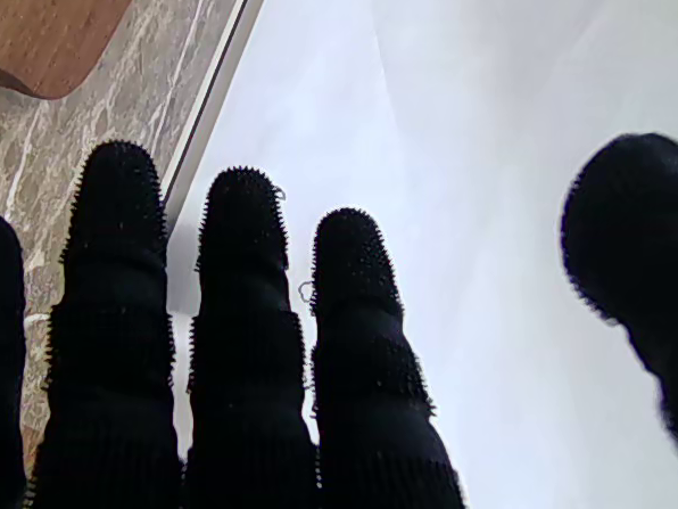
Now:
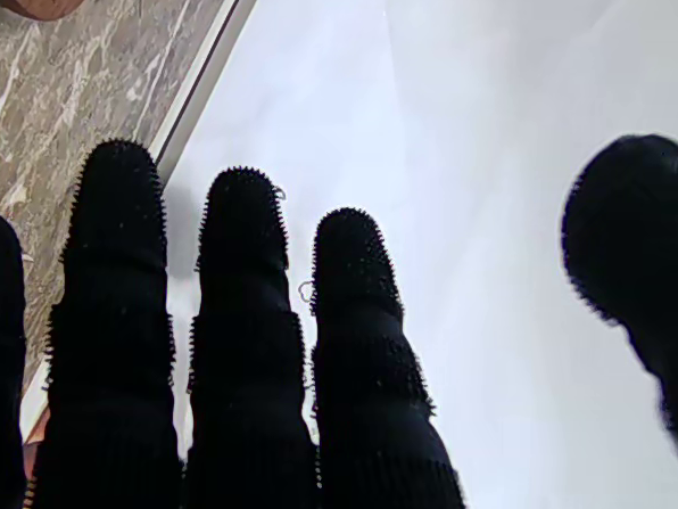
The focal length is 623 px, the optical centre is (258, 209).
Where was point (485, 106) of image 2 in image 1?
[481, 123]
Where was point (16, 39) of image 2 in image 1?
[27, 117]
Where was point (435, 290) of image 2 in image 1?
[443, 301]
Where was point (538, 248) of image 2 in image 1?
[545, 260]
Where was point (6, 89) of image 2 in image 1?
[20, 165]
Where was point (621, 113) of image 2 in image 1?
[616, 120]
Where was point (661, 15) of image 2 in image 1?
[646, 21]
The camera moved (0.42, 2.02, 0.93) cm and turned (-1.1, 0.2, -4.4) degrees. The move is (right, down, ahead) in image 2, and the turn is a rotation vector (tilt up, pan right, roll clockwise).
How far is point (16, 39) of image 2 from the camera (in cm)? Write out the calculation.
Match in image 1: (27, 117)
Lens distortion: small
Corrected for the turn = (27, 117) rotated by (1.1, -0.2, 4.4) degrees = (32, 87)
Shift in y = 87 - 39 = 48 px
Pixels from centre = 87 - 209 = -122 px
Depth = (focal length · move down - pixels from centre · move ahead) / shift = (623 · 2.02 - (-122) · 0.93) / 48 = (1258.46 - (-113.46)) / 48 = 1371.92 / 48 = 28.6 cm
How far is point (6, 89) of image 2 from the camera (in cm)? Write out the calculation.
Match in image 1: (20, 165)
Lens distortion: small
Corrected for the turn = (20, 165) rotated by (1.1, -0.2, 4.4) degrees = (22, 135)
Shift in y = 135 - 89 = 46 px
Pixels from centre = 135 - 209 = -74 px
Depth = (focal length · move down - pixels from centre · move ahead) / shift = (623 · 2.02 - (-74) · 0.93) / 46 = (1258.46 - (-68.82)) / 46 = 1327.28 / 46 = 28.9 cm
